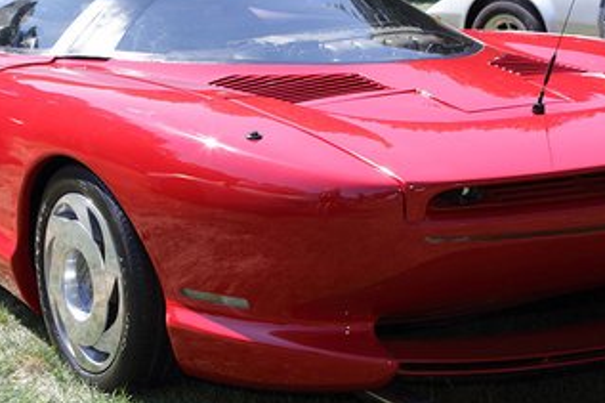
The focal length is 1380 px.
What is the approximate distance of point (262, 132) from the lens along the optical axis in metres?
3.14

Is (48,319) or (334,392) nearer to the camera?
(334,392)

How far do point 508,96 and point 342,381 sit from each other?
96 cm

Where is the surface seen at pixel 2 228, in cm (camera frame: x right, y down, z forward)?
(-84, 8, 390)

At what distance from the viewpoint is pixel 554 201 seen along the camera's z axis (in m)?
3.04

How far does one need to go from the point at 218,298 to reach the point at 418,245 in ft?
1.67

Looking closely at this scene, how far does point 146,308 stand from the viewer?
11.0 feet

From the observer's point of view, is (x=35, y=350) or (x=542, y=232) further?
(x=35, y=350)

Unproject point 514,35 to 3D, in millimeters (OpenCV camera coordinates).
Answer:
(753, -590, 4916)

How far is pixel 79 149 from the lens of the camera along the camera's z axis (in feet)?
11.3

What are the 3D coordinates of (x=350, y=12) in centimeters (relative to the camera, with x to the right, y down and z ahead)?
(15, -58, 424)

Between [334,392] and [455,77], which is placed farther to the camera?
[455,77]

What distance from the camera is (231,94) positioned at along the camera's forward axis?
11.4 feet

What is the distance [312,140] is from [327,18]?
3.75ft

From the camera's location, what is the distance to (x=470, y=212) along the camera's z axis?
117 inches

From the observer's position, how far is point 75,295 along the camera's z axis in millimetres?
3643

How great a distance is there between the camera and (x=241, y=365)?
315 centimetres

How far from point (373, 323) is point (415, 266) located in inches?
7.6

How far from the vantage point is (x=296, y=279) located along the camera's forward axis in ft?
9.89

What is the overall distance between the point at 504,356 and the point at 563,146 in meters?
0.49

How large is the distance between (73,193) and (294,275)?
810 millimetres
